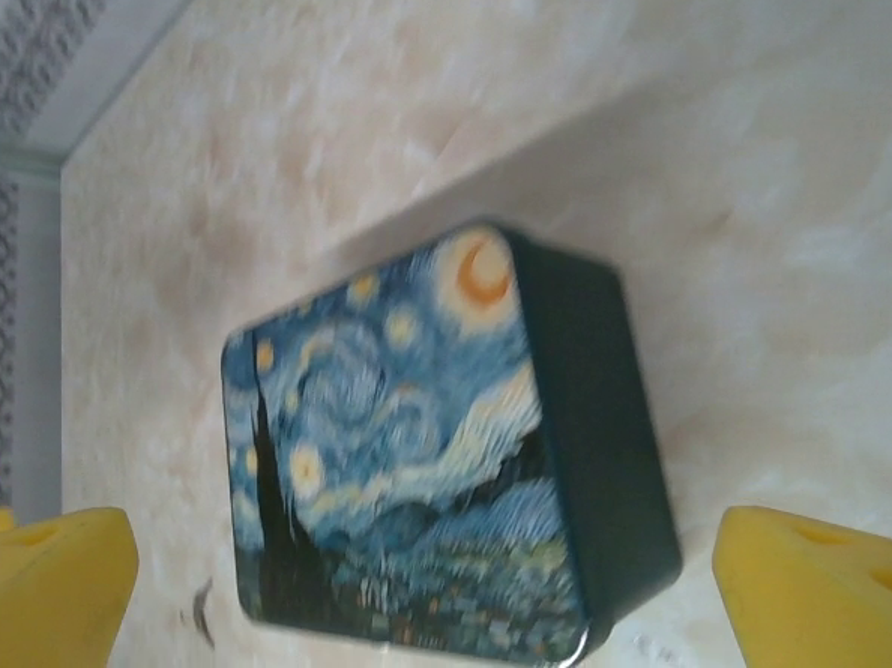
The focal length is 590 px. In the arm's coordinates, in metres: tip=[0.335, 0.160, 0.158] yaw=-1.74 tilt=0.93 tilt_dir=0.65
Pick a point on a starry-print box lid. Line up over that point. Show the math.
Starry-print box lid: at (446, 473)
Going straight down, the gripper lands at: (727, 458)
Gap right in the picture ≈ -0.060 m
Gap up in the picture ≈ -0.002 m
Picture right, in the arm's axes = (cos(yaw), sin(yaw)) = (cos(-1.74), sin(-1.74)) = (-0.168, -0.986)
Picture up, in the arm's axes = (-sin(yaw), cos(yaw)) = (0.986, -0.168)
Move = gap right * picture right + gap up * picture up = -0.060 * (-0.168, -0.986) + (-0.002) * (0.986, -0.168) = (0.008, 0.059) m
New position = tip + move = (0.335, 0.160) + (0.008, 0.059) = (0.343, 0.219) m
Distance to move = sqrt(0.008^2 + 0.059^2) = 0.060 m
Lined up already (within 0.02 m)? 0.060 >= 0.02, so no
